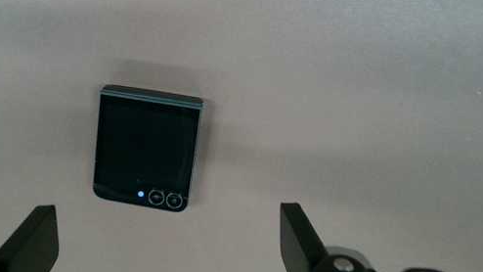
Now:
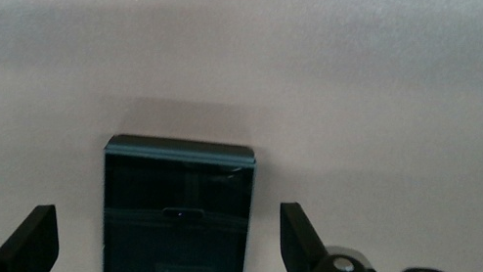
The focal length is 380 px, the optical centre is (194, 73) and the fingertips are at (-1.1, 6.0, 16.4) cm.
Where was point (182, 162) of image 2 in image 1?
[153, 103]
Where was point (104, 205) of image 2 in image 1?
[97, 131]
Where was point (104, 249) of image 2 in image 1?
[95, 164]
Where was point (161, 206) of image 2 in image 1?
[138, 134]
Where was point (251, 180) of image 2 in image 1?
[198, 118]
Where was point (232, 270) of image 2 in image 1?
[182, 182]
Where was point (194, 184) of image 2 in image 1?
[160, 119]
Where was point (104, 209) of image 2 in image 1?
[97, 134]
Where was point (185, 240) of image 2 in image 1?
[152, 158]
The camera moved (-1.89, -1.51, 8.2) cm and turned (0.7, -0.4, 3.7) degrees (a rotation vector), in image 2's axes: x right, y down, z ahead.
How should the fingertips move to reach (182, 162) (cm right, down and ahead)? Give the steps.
Same point in image 1: (153, 103)
Lens distortion: small
Corrected for the turn = (153, 103) rotated by (-0.7, 0.4, -3.7) degrees = (158, 110)
Shift in y = 110 - 162 = -52 px
Pixels from centre = 110 - 73 = 37 px
Depth = (focal length × move down - pixels from centre × move ahead) / shift = (380 × (-1.51) - 37 × 8.2) / (-52) = (-573.8 - 303.4) / (-52) = -877.2 / (-52) = 16.9 cm
Right of the camera = (x - centre x) × depth / focal length = (182 - 194) × 16.9 / 380 = -0.5 cm
Down from the camera = (y - centre y) × depth / focal length = (162 - 73) × 16.9 / 380 = 4.0 cm
From the fingertips = (right, down, depth) - fingertips = (-0.5, 4.0, 16.9) - (-1.1, 6.0, 16.4) = (0.6, -2.0, 0.5) cm
Between the fingers? no
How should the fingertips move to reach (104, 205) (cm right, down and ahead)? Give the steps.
Same point in image 1: (97, 131)
Lens distortion: small
Corrected for the turn = (97, 131) rotated by (-0.7, 0.4, -3.7) degrees = (104, 142)
Shift in y = 142 - 205 = -63 px
Pixels from centre = 142 - 73 = 69 px
Depth = (focal length × move down - pixels from centre × move ahead) / shift = (380 × (-1.51) - 69 × 8.2) / (-63) = (-573.8 - 565.8) / (-63) = -1139.6 / (-63) = 18.1 cm
Right of the camera = (x - centre x) × depth / focal length = (104 - 194) × 18.1 / 380 = -4.3 cm
Down from the camera = (y - centre y) × depth / focal length = (205 - 73) × 18.1 / 380 = 6.3 cm
From the fingertips = (right, down, depth) - fingertips = (-4.3, 6.3, 18.1) - (-1.1, 6.0, 16.4) = (-3.2, 0.3, 1.7) cm
Between the fingers? no
